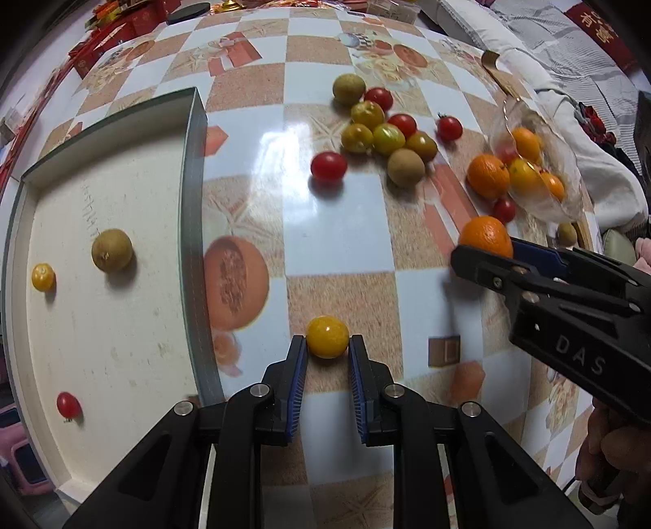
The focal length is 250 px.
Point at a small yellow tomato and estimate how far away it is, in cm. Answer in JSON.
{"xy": [328, 336], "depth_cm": 11.5}
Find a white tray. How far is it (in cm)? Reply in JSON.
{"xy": [121, 324], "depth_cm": 11.5}
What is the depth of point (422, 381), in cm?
14.1
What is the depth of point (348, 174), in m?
0.155
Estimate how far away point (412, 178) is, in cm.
14.4
